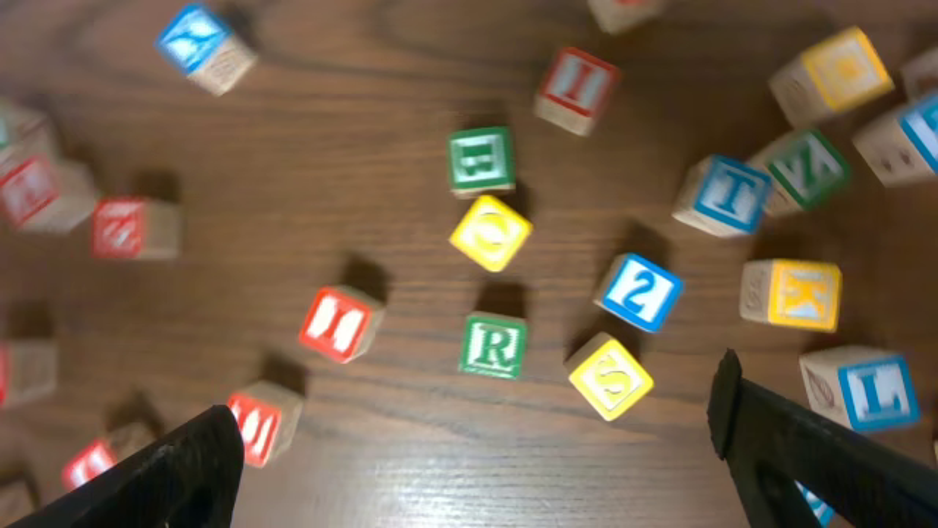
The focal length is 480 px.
Checking alignment with the block at column 493, row 229: does the arm go left or right? Answer: right
Tell me whether the jaws would still fall short of the block at column 493, row 229 once pushed 10 cm along their axis. Write 1 for yes and 0 for no. Answer: 1
How far does the hand need to go straight ahead to be even with the yellow-faced cube at column 610, row 379? Answer: ~11.5 cm
How far is the green-edged cube at column 496, row 332 from where the fingertips are? Answer: ~14.2 cm
whats the distance gripper tips -> the blue-edged cube at column 639, row 291 Answer: ~16.1 cm
